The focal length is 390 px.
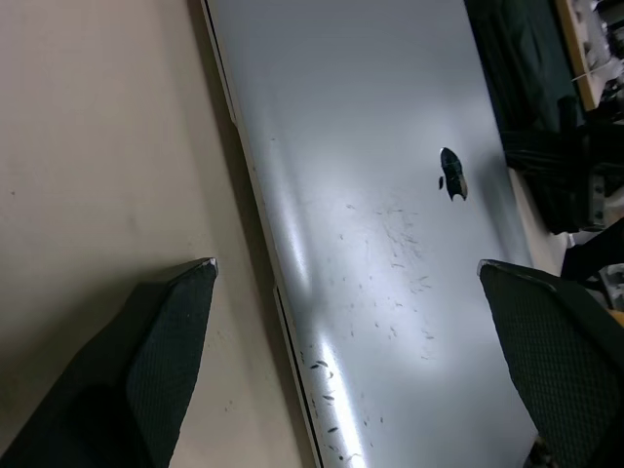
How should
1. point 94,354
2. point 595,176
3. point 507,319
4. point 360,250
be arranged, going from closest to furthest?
point 94,354 < point 507,319 < point 360,250 < point 595,176

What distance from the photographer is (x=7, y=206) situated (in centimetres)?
7.4

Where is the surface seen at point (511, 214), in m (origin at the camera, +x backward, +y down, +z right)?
(-0.259, -0.014, 0.134)

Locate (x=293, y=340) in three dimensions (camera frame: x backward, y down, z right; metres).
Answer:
(-0.107, 0.029, -0.005)

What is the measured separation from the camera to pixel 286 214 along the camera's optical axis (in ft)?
0.36

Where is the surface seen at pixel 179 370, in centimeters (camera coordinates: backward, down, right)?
(-7.7, 2.7, -2.7)

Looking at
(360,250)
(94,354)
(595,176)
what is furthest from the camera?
(595,176)

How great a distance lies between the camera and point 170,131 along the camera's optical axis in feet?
0.34

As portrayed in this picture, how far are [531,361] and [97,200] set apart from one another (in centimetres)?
10.1

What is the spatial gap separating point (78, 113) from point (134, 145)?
1.3 cm

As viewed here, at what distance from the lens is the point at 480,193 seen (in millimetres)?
210

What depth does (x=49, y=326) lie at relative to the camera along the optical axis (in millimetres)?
77

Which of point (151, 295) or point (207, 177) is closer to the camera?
point (151, 295)

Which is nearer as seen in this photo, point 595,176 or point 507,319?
point 507,319

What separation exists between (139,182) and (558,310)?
0.314ft

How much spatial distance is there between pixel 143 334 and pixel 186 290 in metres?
0.02

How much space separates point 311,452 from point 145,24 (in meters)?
0.13

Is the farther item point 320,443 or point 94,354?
point 320,443

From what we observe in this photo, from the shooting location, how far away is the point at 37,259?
0.253ft

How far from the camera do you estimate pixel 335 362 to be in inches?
4.31

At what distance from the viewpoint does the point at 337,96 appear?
131mm

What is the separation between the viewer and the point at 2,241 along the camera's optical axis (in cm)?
7.3

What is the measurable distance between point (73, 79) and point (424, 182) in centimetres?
12.9
